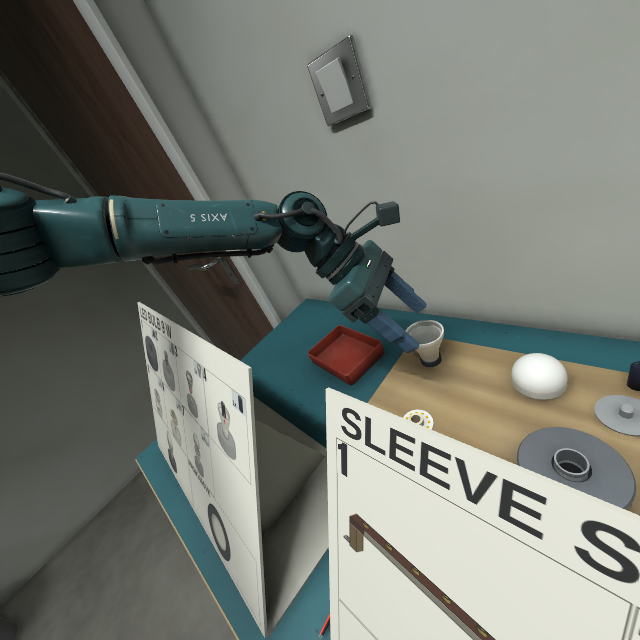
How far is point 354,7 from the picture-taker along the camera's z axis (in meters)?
0.379

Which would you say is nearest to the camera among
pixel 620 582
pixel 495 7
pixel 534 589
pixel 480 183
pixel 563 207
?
pixel 620 582

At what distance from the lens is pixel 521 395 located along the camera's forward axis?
1.328 ft

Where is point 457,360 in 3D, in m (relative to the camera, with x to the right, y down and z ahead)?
(0.222, 0.065, 0.491)

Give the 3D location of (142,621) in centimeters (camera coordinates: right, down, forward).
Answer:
(-67.6, 114.8, 115.5)

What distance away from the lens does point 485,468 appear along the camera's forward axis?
12.8 centimetres

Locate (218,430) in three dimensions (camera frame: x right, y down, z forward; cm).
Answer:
(-10.9, 11.8, 32.5)

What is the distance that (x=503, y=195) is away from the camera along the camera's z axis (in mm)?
409

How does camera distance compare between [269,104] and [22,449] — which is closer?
[269,104]

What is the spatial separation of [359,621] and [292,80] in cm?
66.4

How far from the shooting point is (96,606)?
127.0 centimetres

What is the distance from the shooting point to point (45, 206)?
0.897 ft

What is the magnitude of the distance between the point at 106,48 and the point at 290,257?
0.522 metres

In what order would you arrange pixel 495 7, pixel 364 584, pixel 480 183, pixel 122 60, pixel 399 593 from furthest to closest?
pixel 122 60
pixel 480 183
pixel 495 7
pixel 364 584
pixel 399 593

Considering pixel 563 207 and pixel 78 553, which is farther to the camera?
pixel 78 553

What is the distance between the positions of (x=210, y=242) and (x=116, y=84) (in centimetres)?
57.8

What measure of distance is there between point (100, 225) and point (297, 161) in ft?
1.358

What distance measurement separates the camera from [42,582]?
146.5 cm

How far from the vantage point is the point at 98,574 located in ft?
4.536

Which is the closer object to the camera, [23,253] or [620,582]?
[620,582]

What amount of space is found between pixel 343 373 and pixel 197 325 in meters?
1.227

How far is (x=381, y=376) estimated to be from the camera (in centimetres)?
54.3

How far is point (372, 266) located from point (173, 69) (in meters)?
0.623
